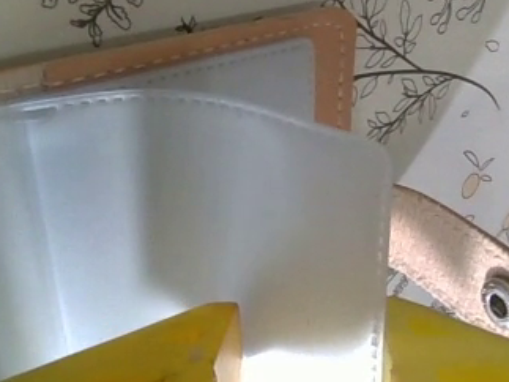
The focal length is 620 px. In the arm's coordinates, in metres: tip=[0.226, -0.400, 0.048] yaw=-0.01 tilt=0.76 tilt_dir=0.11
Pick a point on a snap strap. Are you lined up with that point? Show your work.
Snap strap: at (478, 270)
Spot straight below the gripper: (305, 330)
Error right in the image ≈ 0.043 m
Error up in the image ≈ -0.009 m (as if seen from straight overhead; perspective puts the point's pixel above the landing spot)
Image right, in the arm's axes = (cos(yaw), sin(yaw)) = (cos(-0.01), sin(-0.01)) = (1.000, -0.010)
Image up, in the arm's axes = (-sin(yaw), cos(yaw)) = (0.010, 1.000)
Move = error right * image right + error up * image up = 0.043 * (1.000, -0.010) + (-0.009) * (0.010, 1.000) = (0.043, -0.009) m
Goal = tip + move = (0.226, -0.400) + (0.043, -0.009) = (0.269, -0.409) m
Distance to move = sqrt(0.043^2 + (-0.009)^2) = 0.044 m
Lined up (within 0.02 m)? 0.044 >= 0.02, so no
